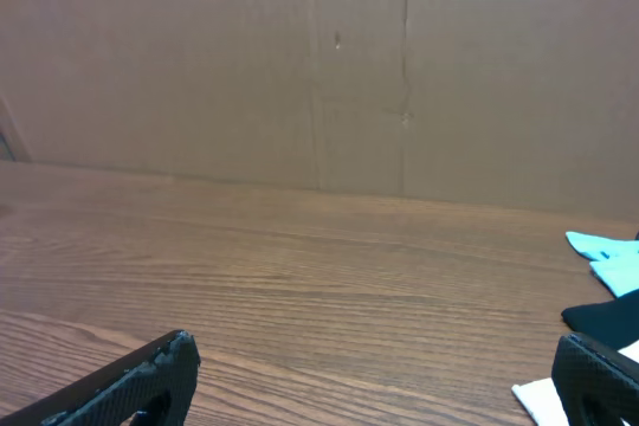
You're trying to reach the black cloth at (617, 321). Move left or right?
Right, I think.
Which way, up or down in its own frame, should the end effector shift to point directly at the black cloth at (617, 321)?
Go down.
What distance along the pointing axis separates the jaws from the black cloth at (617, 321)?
Roughly 0.211 metres ahead of the tips.
